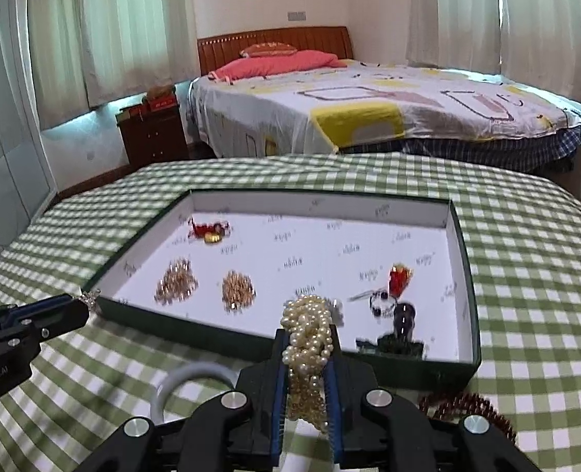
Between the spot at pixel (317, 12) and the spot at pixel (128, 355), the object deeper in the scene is the spot at pixel (317, 12).
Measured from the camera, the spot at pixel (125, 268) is 1.0 feet away.
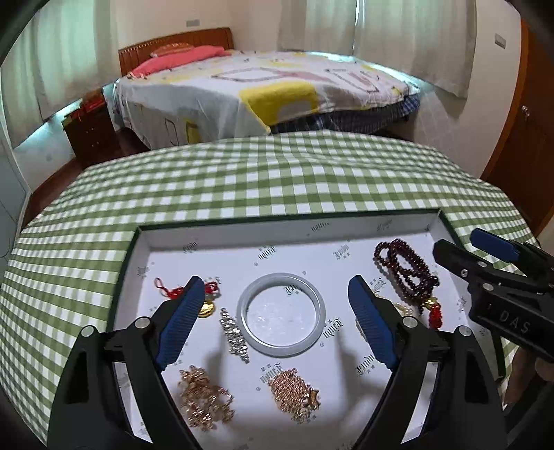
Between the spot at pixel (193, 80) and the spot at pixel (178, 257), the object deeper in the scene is the spot at pixel (193, 80).
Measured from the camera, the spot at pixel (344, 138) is 1.3 feet away.
